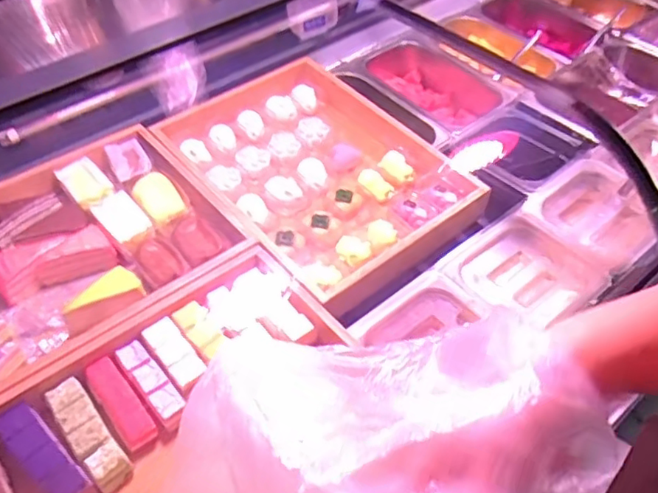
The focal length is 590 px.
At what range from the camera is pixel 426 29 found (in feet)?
2.900

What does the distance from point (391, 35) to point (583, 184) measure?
448 mm

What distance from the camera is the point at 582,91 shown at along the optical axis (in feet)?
3.957

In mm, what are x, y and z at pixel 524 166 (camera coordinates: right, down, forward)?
(329, -135, 995)

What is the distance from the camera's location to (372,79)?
1.021 meters

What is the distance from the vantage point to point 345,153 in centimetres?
86.8

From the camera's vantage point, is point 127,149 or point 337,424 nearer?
point 337,424

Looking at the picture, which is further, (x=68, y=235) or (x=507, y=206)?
(x=507, y=206)

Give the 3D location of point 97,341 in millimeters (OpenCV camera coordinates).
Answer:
(-249, 102, 632)

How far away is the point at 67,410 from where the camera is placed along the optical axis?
0.590 m

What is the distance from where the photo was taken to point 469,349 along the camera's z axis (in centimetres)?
36.6

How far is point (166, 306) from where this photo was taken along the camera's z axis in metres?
0.662

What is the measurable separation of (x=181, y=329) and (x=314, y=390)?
0.323m

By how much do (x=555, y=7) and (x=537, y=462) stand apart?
123.9 cm

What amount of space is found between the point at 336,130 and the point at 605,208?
43.5cm

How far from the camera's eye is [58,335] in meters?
0.677

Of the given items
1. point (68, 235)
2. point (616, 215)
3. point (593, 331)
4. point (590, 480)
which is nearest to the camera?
point (590, 480)

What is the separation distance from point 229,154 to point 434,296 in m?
0.359

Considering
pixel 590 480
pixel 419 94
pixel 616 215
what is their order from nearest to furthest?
pixel 590 480 < pixel 616 215 < pixel 419 94

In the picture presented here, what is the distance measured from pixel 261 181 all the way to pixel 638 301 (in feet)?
1.946

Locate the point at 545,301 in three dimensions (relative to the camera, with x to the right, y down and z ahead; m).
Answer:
(0.285, 0.072, 0.775)

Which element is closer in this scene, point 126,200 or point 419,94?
point 126,200

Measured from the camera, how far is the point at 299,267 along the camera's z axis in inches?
28.32
